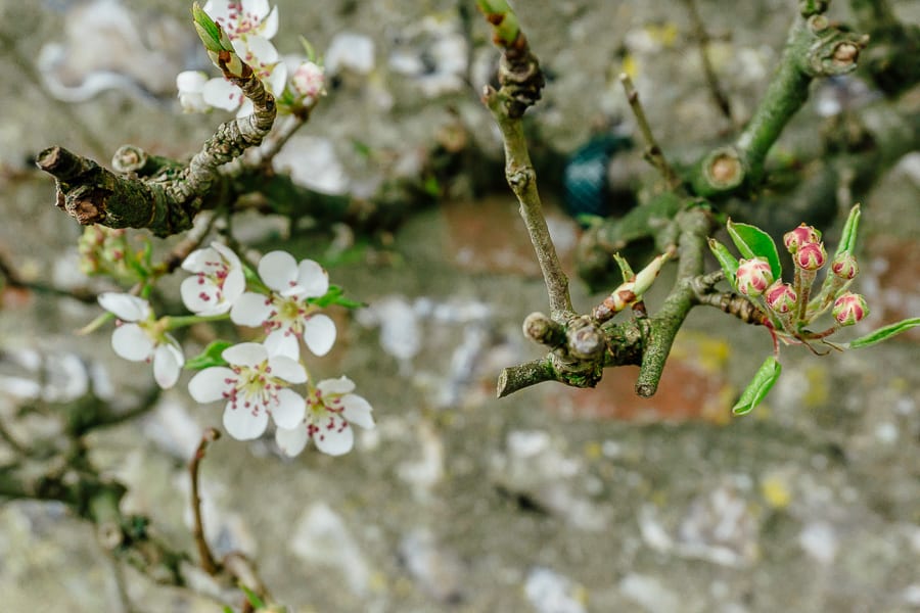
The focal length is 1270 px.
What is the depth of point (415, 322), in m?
0.551
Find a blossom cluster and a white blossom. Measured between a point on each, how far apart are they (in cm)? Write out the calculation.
Blossom cluster: pixel (250, 363), depth: about 36.8 cm
White blossom: pixel (253, 389), depth: about 38.1 cm
Difference in the image plane: about 0.9 cm
Depth difference = 38.1 - 36.8 = 1.3 cm
Total distance = sqrt(difference in the image plane^2 + depth difference^2) = sqrt(0.9^2 + 1.3^2) = 1.6 cm
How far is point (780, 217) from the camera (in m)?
0.474
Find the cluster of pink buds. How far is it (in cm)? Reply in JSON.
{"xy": [799, 291], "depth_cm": 33.8}
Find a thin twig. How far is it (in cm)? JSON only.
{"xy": [197, 504], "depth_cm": 43.6}
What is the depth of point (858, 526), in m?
0.500
